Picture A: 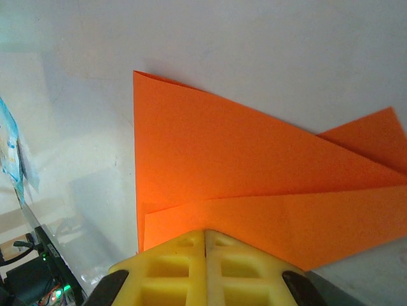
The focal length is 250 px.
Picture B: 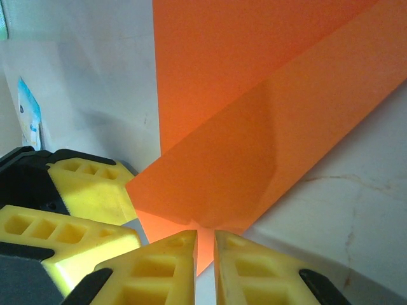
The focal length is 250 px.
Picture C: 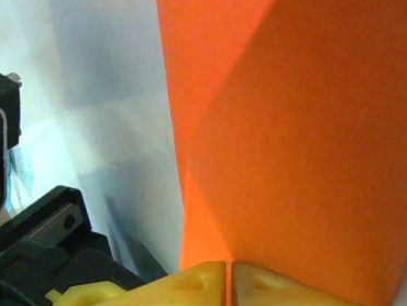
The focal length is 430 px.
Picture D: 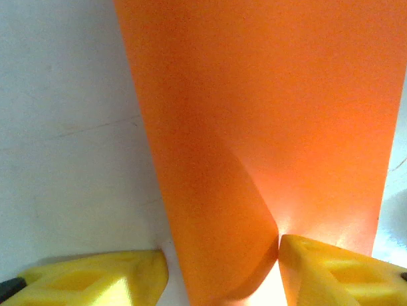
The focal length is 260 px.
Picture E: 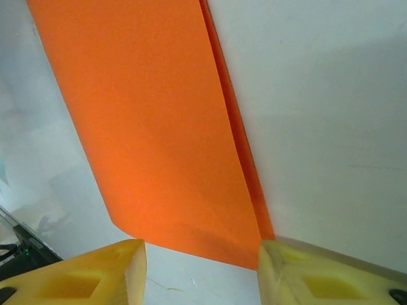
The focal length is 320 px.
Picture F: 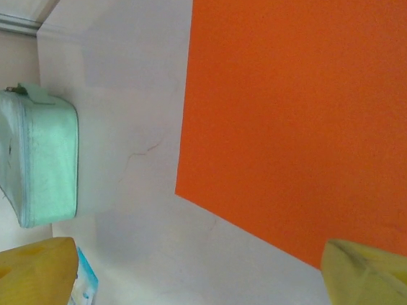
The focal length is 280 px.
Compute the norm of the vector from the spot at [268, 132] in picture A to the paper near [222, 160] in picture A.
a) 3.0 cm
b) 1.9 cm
b) 1.9 cm
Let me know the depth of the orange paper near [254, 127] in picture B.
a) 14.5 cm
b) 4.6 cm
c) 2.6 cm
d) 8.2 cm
d) 8.2 cm
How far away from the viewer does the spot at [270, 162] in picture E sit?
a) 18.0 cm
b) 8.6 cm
b) 8.6 cm
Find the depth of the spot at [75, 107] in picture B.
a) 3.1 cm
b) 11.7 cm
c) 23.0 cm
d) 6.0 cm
c) 23.0 cm
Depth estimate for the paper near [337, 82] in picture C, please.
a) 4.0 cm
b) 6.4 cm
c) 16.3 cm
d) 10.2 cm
b) 6.4 cm
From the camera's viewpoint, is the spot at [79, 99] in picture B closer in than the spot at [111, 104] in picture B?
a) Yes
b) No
b) No
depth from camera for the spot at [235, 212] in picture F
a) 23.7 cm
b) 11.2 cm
a) 23.7 cm
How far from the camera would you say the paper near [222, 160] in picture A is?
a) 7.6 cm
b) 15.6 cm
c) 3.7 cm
a) 7.6 cm
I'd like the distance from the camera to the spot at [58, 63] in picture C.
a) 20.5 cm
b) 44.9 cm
a) 20.5 cm
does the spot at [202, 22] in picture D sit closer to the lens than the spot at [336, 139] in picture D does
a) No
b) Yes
b) Yes
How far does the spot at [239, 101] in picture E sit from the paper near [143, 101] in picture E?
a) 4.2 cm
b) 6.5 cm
a) 4.2 cm
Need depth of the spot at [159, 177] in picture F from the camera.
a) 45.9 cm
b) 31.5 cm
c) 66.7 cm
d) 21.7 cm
b) 31.5 cm
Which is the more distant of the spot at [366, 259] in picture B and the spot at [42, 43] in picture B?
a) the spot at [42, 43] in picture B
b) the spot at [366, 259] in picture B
a) the spot at [42, 43] in picture B
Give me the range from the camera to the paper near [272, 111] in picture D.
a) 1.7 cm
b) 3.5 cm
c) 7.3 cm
c) 7.3 cm
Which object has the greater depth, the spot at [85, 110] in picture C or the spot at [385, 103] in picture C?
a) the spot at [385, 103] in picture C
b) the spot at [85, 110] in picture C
b) the spot at [85, 110] in picture C
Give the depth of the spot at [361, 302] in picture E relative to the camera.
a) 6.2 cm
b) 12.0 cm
a) 6.2 cm
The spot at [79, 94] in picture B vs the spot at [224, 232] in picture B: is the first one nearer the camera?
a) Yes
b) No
b) No
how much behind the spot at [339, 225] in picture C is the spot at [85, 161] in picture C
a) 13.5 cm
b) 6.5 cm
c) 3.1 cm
a) 13.5 cm
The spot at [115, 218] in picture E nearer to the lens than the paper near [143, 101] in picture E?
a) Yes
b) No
b) No
